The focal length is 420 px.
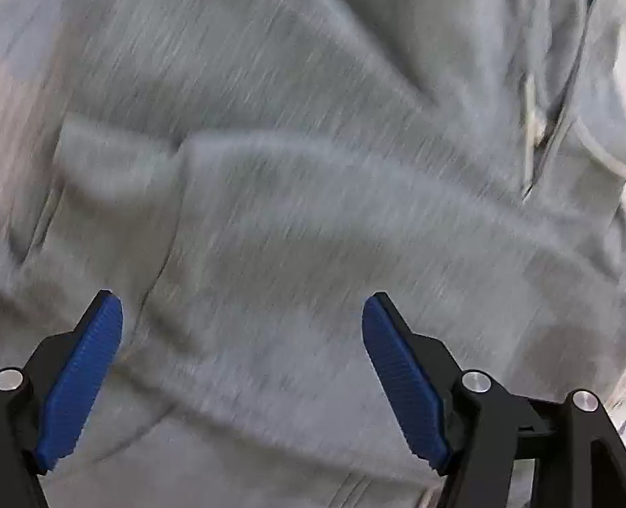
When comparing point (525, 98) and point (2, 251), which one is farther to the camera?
point (525, 98)

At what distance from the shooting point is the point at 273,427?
224 millimetres

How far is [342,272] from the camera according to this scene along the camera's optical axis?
22.2 cm

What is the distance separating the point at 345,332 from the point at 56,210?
0.540 feet

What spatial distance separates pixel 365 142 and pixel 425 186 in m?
0.045

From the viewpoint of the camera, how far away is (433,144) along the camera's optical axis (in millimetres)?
227

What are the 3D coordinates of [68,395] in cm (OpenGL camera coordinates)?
(-4.9, -3.2, -7.2)

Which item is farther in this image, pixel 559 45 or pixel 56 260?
pixel 559 45

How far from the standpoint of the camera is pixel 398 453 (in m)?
0.256

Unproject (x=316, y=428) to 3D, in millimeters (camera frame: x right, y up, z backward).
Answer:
(5, -105, -233)

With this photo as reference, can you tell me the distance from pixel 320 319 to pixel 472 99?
159 millimetres

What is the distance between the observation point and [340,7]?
7.79 inches

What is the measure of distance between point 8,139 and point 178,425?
0.591 feet

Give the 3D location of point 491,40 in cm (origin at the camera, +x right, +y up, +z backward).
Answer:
(12.4, 13.2, -22.7)

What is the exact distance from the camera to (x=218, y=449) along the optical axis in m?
0.216

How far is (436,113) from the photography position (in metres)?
0.225

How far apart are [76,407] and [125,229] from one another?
12.0cm

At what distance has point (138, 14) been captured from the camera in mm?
168

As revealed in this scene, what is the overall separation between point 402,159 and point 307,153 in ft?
0.182

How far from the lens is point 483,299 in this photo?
0.255 metres

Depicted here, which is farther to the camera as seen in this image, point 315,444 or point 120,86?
point 315,444
